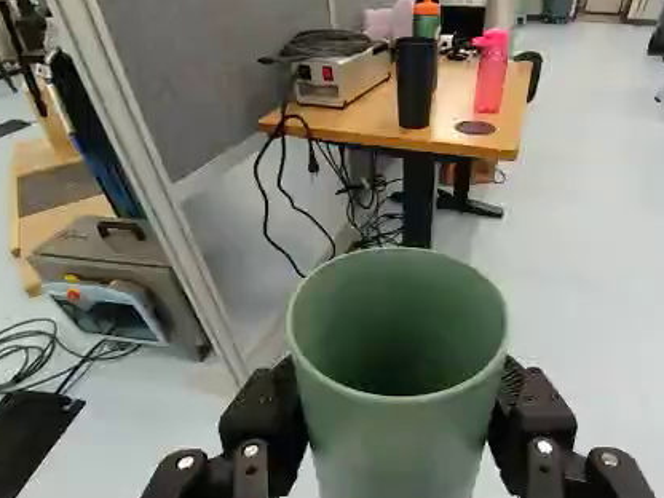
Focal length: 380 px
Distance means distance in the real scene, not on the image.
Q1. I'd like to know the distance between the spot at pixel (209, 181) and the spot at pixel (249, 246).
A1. roughly 22.6 cm

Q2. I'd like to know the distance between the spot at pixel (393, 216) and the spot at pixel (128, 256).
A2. roughly 115.1 cm

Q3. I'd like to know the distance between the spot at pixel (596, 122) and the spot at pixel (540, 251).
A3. roughly 198.0 cm

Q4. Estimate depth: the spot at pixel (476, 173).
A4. roughly 207.9 cm

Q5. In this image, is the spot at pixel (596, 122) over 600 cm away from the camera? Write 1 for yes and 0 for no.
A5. 0

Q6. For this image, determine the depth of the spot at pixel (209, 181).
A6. roughly 91.3 cm

